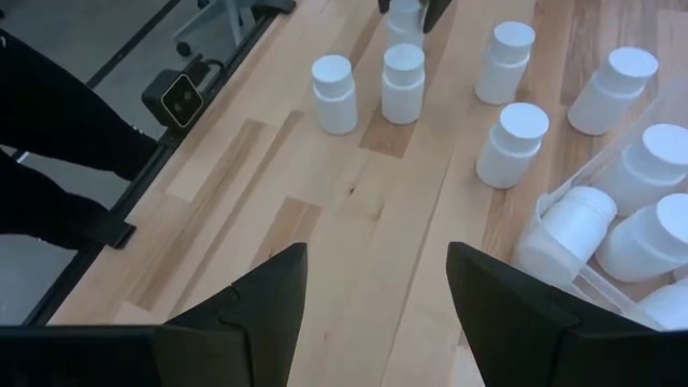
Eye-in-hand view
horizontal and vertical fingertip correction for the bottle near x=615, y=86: right: 21.3 cm, up: 4.0 cm
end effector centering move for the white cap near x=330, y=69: left: 2.5 cm, up: 5.2 cm
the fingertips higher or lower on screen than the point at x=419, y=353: higher
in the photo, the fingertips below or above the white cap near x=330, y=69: below
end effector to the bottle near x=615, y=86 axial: 20.5 cm
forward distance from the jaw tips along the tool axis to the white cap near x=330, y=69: 23.2 cm
